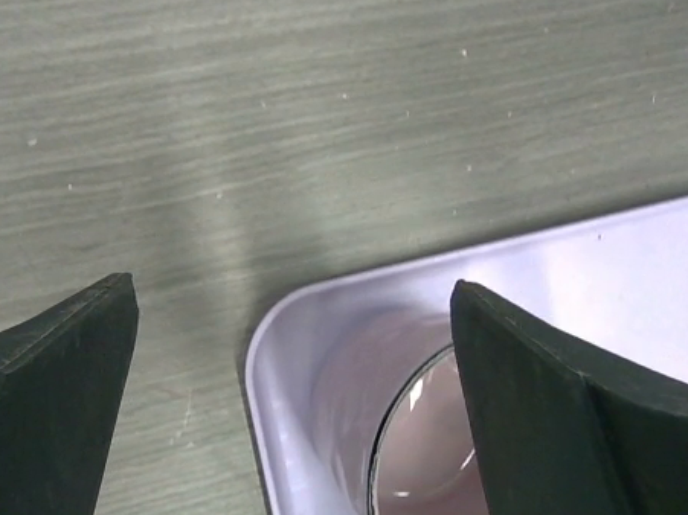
Q1. Taking depth into account, what's the distance between the surface at column 557, row 151 and the surface at column 330, row 35?
1. 11.9 centimetres 2. 7.6 centimetres
A1. 1.

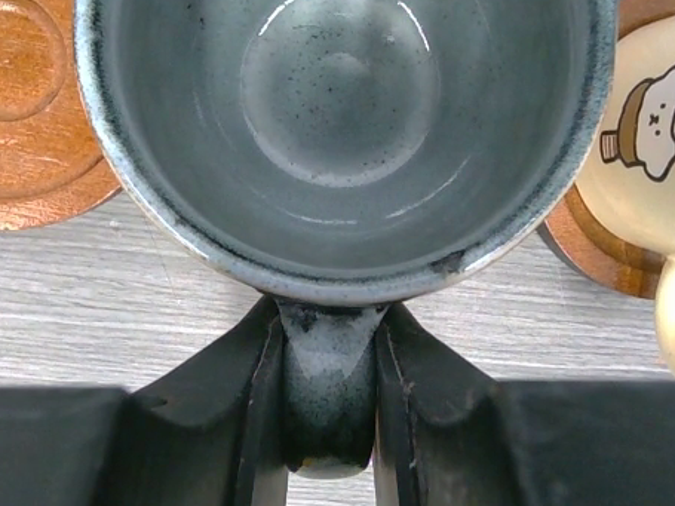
Q2. Taking depth into account, what's the distance between the surface at column 606, row 469 and the surface at column 316, row 450?
1. 4.9 centimetres 2. 8.0 centimetres 3. 3.0 centimetres
A2. 2.

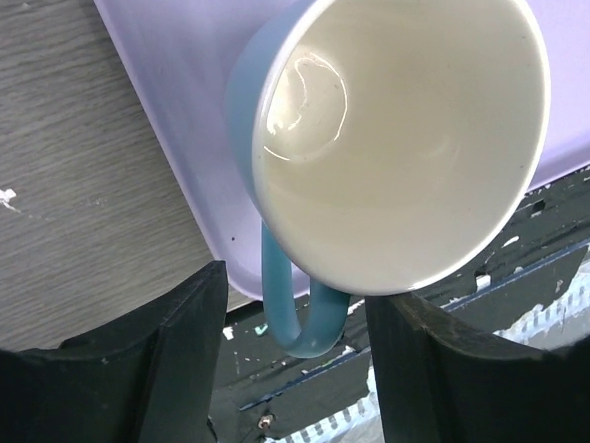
Q3. Taking depth into account, what's the distance between the surface at column 153, row 51 and the surface at column 403, row 121?
1. 2.0 centimetres 2. 6.0 centimetres 3. 10.4 centimetres 4. 3.5 centimetres
A3. 3.

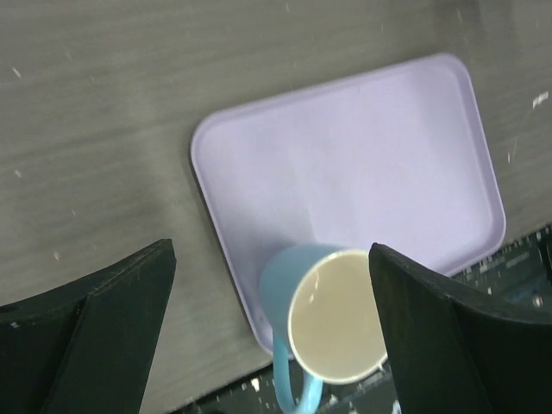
Q4. Taking depth into account, what's the distance between the surface at column 226, row 329 and the surface at column 282, row 373?
1. 35.0 centimetres 2. 75.9 centimetres 3. 7.5 centimetres 4. 16.2 centimetres
A4. 3.

